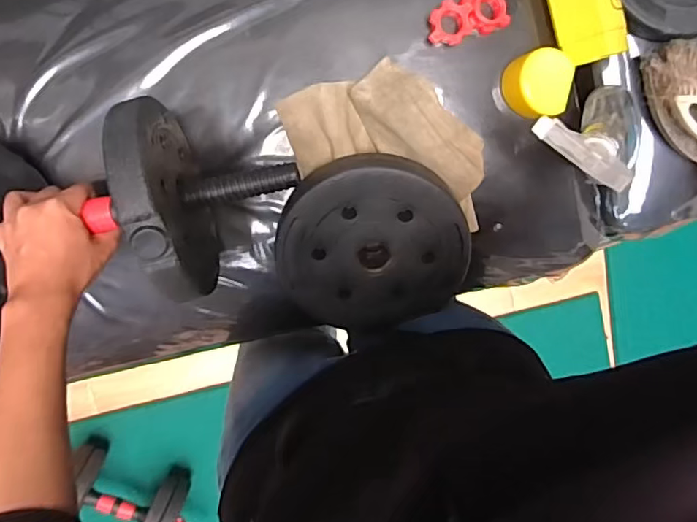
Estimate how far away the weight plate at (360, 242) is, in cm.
55.4
